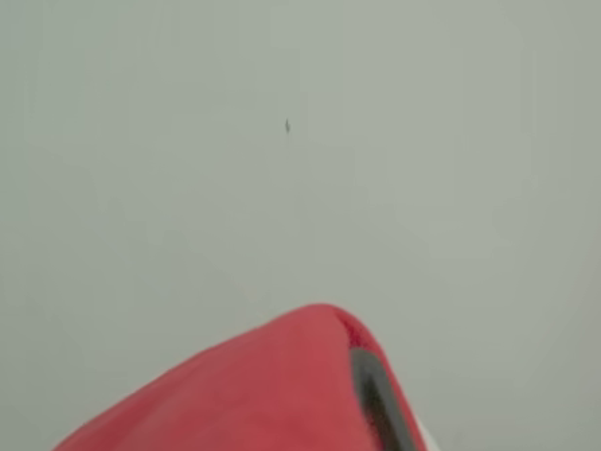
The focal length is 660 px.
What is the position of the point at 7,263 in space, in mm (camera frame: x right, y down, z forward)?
(-228, 30, 526)

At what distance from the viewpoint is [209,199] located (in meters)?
0.516

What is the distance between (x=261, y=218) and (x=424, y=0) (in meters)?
0.196

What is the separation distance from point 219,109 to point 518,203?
238mm

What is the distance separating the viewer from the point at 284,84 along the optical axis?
1.647 feet

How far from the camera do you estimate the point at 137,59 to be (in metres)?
0.501

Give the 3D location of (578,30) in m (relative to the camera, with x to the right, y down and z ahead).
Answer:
(0.202, -0.141, 0.489)

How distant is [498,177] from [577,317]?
0.136m

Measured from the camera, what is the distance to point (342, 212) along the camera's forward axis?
516 millimetres

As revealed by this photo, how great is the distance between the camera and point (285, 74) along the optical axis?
50.1 centimetres

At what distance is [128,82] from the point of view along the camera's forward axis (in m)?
0.504

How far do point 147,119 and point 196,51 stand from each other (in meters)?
0.060

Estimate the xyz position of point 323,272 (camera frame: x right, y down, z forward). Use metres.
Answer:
(0.018, 0.037, 0.524)

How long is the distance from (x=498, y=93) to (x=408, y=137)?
73 millimetres

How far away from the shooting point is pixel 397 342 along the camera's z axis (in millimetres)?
531

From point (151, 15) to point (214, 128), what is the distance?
0.087m

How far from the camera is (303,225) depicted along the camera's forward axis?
0.518 metres

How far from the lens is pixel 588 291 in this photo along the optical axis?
20.53 inches
